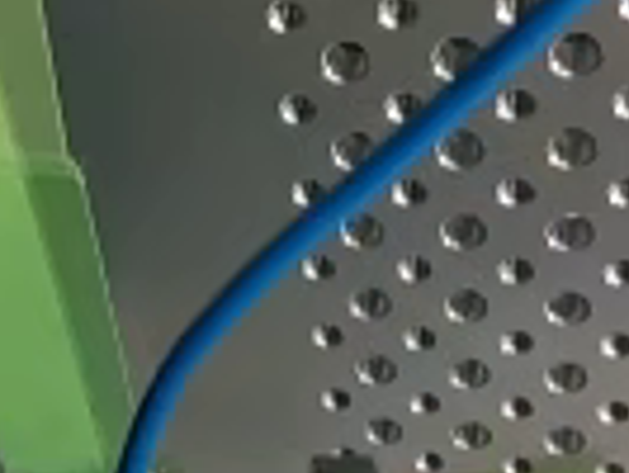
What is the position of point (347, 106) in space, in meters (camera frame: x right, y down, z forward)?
(0.006, -0.025, 0.277)

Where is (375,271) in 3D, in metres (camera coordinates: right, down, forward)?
(0.013, 0.008, 0.304)

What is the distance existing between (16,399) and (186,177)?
0.297 ft

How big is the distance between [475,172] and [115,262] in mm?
83

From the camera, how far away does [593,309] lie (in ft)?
0.99

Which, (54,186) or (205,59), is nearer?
(205,59)

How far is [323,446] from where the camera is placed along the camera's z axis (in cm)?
34.3

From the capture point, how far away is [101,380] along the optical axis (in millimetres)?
341

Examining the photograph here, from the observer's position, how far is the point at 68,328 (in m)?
0.33

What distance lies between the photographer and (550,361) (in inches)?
12.33

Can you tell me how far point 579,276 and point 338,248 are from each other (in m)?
0.05

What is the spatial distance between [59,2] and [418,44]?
68 mm

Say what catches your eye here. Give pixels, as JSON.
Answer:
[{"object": "blue cable", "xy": [451, 101]}]

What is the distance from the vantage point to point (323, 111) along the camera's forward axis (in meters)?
0.28

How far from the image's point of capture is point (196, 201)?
29.9 cm

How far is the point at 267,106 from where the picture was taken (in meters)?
0.28

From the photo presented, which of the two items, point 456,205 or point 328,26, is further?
point 456,205
